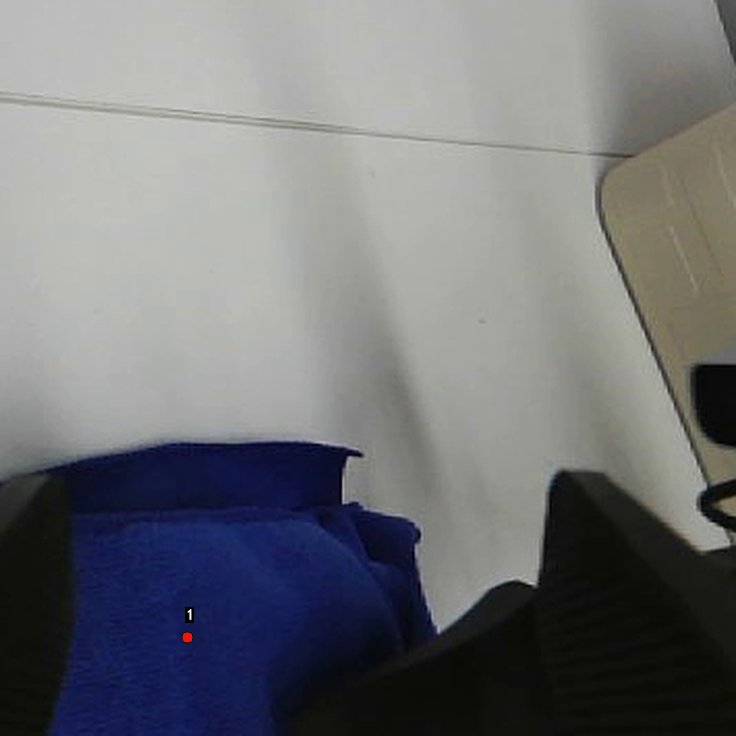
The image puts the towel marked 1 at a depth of 10.0 inches.
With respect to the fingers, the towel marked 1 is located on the left.
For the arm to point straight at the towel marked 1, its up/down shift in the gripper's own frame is 4.0 inches down.
